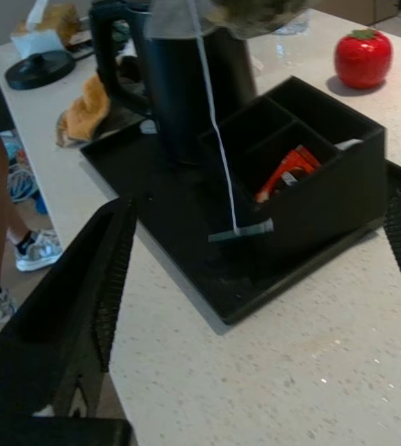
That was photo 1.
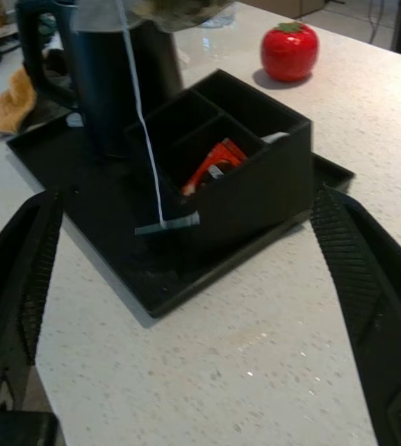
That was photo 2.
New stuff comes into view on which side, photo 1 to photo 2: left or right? right
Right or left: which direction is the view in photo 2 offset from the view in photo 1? right
